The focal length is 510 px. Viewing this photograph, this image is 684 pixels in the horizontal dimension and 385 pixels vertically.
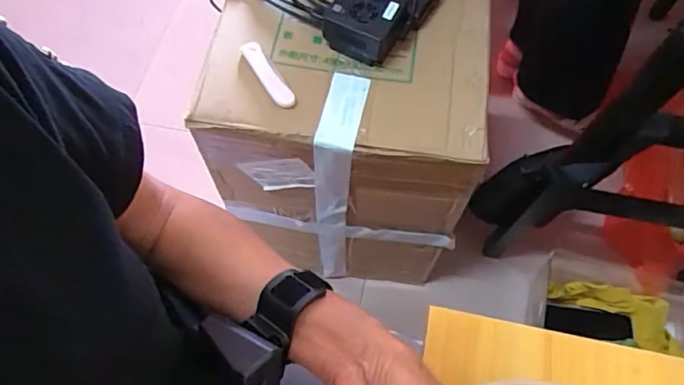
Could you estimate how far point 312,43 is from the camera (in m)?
0.60

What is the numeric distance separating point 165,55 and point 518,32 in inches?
32.61

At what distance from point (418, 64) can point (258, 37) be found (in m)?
0.19

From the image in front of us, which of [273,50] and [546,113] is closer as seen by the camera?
[273,50]

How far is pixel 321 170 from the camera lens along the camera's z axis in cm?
61.1

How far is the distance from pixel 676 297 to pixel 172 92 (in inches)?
46.22

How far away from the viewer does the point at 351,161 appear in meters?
0.57

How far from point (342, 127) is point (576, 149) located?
0.936 feet

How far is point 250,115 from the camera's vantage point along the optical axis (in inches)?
21.95

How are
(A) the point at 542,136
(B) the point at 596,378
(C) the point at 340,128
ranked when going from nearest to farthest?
1. (B) the point at 596,378
2. (C) the point at 340,128
3. (A) the point at 542,136

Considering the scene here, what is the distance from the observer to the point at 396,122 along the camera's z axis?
560 mm

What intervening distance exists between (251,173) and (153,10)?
795mm

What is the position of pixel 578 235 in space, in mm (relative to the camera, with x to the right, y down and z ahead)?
(467, 84, 1005)

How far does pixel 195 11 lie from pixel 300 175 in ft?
2.57

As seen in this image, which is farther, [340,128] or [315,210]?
[315,210]

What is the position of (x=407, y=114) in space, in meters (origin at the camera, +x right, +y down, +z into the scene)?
(0.073, -0.087, 0.566)

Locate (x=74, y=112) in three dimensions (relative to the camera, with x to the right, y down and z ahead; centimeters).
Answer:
(-15.0, -4.5, 28.5)

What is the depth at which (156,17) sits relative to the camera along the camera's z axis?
1236 mm

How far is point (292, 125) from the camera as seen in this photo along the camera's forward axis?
1.814ft

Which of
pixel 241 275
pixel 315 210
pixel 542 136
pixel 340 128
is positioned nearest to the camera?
pixel 241 275

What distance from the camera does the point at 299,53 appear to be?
59.4 centimetres

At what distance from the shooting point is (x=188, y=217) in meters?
0.38
